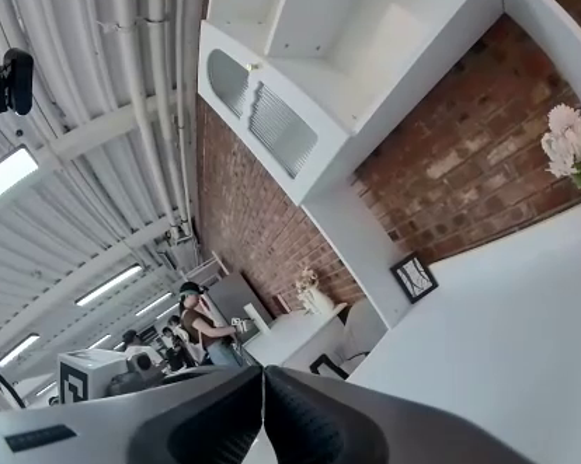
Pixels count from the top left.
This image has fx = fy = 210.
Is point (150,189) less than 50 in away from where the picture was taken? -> no
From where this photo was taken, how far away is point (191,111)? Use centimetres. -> It's about 152.6 cm away.
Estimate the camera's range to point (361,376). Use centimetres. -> 50.8 cm.
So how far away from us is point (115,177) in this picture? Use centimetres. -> Point (115,177) sits about 181.4 cm away.
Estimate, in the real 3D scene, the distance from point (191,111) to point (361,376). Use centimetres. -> 198.9 cm
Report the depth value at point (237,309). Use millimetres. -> Somewhere near 2443 mm.
